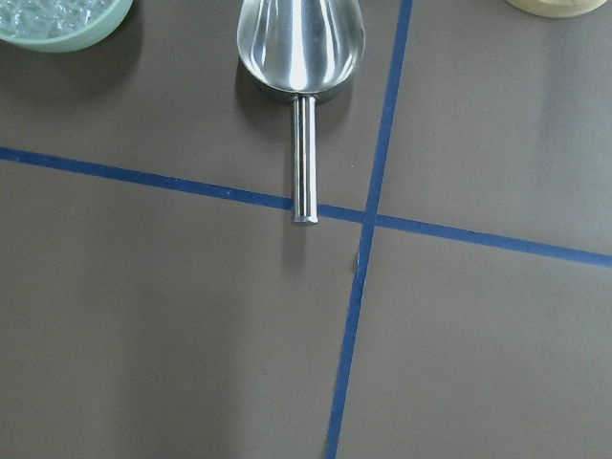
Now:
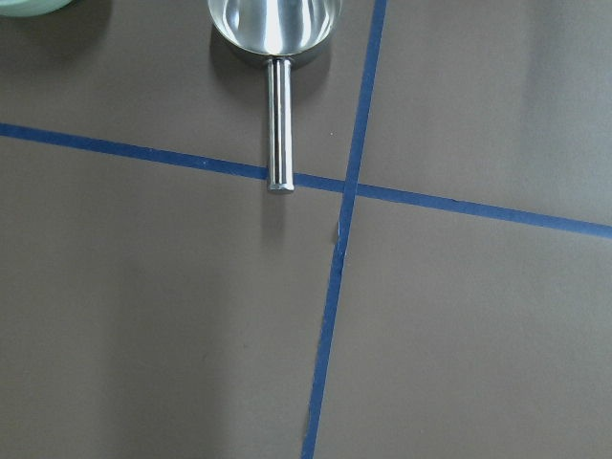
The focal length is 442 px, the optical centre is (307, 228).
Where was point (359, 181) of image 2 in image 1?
[378, 212]
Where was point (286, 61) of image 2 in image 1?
[311, 98]
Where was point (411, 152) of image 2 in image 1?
[430, 184]
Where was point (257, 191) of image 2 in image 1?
[280, 222]
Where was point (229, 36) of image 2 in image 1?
[256, 73]
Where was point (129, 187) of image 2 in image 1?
[155, 216]
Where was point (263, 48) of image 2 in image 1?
[288, 85]
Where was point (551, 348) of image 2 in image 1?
[567, 380]
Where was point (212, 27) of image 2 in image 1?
[239, 64]
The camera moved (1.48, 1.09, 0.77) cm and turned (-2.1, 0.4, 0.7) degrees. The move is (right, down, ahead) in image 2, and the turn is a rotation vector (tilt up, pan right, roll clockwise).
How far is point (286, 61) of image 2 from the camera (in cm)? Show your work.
In image 1: (311, 98)
Lens distortion: small
Corrected for the turn = (311, 98) rotated by (2.1, -0.4, -0.7) degrees = (306, 80)
Shift in x = 306 - 286 = 20 px
Pixels from centre = 306 - 307 = -1 px
Depth = (focal length * move right - pixels from centre * move ahead) / shift = (442 * 1.48 - (-1) * 0.77) / 20 = (654.16 - (-0.77)) / 20 = 654.93 / 20 = 32.7 cm
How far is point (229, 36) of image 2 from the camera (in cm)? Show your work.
In image 1: (256, 73)
Lens distortion: small
Corrected for the turn = (256, 73) rotated by (2.1, -0.4, -0.7) degrees = (250, 55)
Shift in x = 250 - 229 = 21 px
Pixels from centre = 250 - 307 = -57 px
Depth = (focal length * move right - pixels from centre * move ahead) / shift = (442 * 1.48 - (-57) * 0.77) / 21 = (654.16 - (-43.89)) / 21 = 698.05 / 21 = 33.2 cm
